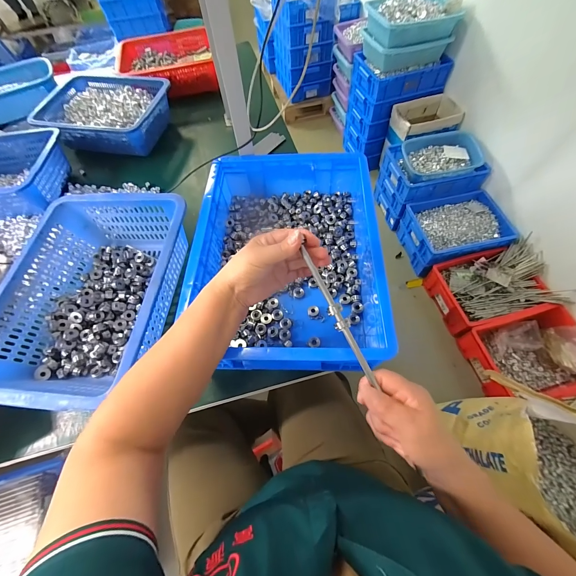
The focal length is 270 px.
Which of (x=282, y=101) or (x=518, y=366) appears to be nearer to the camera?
(x=518, y=366)

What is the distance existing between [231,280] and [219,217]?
0.954 ft

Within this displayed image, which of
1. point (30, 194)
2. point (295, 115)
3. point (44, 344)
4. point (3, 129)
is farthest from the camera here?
point (295, 115)

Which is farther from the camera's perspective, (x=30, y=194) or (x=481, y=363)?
(x=481, y=363)

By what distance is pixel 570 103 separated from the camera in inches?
44.52

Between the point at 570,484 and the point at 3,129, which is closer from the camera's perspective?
the point at 570,484

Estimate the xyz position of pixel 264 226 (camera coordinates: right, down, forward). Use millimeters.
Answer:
(-50, -131, 571)

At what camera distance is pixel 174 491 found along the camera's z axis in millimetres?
526

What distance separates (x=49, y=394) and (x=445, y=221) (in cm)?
154.7

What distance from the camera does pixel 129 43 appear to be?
839mm

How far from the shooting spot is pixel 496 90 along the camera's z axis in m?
1.385

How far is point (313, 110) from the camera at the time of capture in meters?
2.088

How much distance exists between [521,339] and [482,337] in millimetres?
149

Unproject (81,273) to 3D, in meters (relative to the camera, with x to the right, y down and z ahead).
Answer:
(-0.419, -0.029, 0.547)

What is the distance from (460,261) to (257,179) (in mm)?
1166

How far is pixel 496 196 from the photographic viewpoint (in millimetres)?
1356

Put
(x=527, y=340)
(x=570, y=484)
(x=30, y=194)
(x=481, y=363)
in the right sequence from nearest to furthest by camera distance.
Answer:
(x=30, y=194), (x=570, y=484), (x=481, y=363), (x=527, y=340)

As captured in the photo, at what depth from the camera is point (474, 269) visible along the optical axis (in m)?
1.261

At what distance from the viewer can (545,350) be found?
3.657 feet

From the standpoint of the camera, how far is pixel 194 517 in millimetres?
510

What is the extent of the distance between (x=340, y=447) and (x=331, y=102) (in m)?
2.275

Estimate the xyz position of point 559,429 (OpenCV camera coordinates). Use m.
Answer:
(0.774, 0.404, 0.769)

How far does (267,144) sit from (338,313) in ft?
1.952
